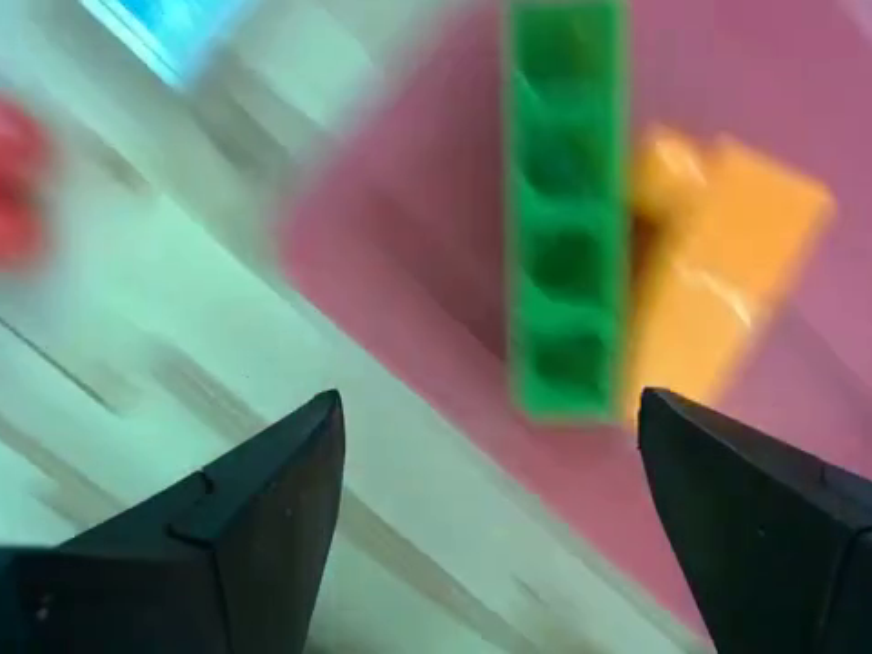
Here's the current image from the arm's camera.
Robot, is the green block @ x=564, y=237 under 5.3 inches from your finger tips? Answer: yes
